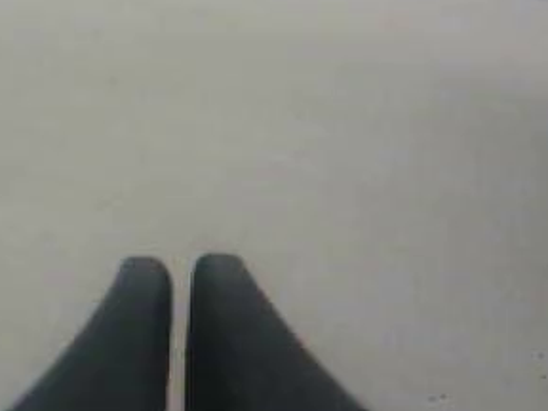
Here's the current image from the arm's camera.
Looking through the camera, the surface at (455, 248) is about 44.9 centimeters away.
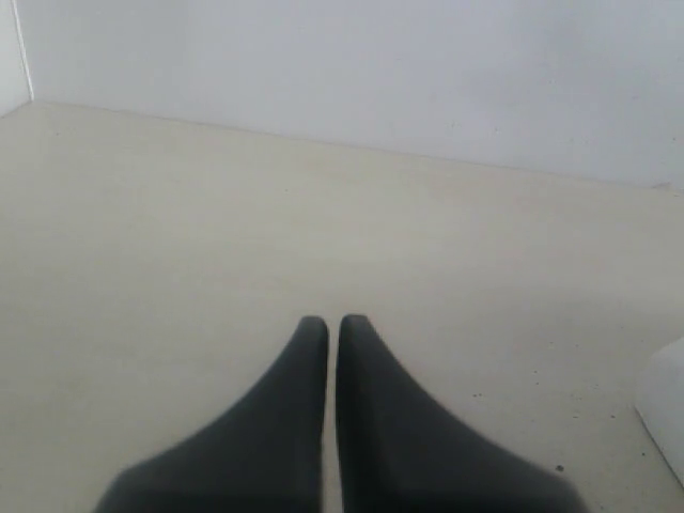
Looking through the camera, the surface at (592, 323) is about 43.6 centimeters away.
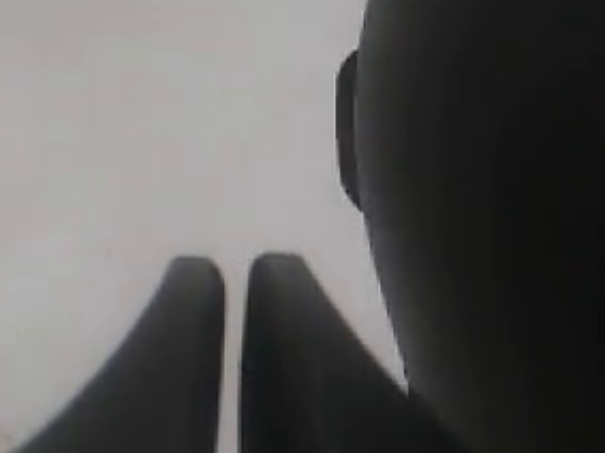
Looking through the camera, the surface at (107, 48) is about 58.2 centimeters away.
